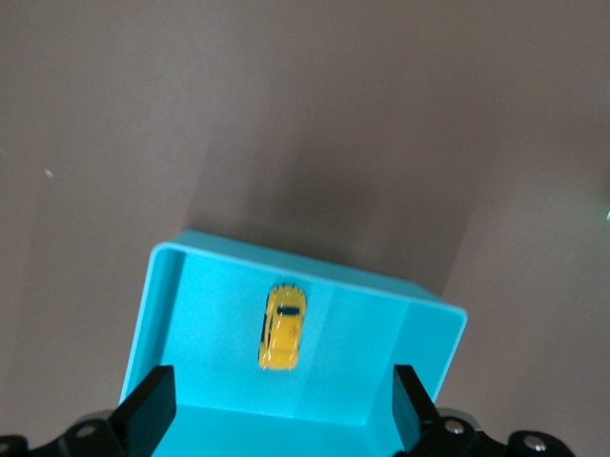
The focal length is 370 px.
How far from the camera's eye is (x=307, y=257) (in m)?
0.433

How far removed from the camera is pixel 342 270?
1.352 feet

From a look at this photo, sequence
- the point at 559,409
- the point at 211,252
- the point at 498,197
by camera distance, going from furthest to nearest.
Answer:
the point at 559,409, the point at 498,197, the point at 211,252

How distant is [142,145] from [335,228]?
0.226m

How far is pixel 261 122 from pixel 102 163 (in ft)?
0.550

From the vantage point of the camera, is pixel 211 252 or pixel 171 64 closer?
pixel 211 252

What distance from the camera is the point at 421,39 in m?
0.401

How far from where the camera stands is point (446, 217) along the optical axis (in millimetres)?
456

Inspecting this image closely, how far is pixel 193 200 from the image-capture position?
39.8cm

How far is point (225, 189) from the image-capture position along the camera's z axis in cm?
40.1

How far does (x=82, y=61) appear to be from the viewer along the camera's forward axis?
1.148 ft

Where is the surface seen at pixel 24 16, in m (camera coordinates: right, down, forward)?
(-0.257, -0.196, 0.334)

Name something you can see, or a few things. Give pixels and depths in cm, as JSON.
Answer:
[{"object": "car", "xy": [282, 327], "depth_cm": 40.6}, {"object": "bin", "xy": [430, 334], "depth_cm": 41.8}]

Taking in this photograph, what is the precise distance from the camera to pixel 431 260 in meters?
0.466

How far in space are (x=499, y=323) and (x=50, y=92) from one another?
1.955 feet

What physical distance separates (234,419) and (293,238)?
9.22 inches

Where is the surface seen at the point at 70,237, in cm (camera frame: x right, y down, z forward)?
(-25.0, 0.5, 38.5)

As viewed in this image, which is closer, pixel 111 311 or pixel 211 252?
pixel 211 252
